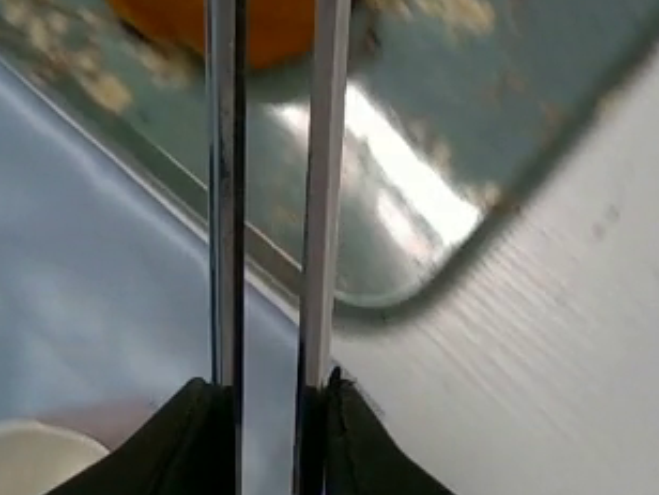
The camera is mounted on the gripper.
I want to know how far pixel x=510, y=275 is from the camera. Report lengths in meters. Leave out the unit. 0.352
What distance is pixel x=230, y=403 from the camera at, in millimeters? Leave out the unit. 140
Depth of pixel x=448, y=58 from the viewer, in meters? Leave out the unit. 0.357
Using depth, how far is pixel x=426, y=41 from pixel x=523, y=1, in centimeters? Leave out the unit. 4.3
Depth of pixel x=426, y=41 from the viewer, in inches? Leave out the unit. 14.1
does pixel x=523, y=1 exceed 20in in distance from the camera no
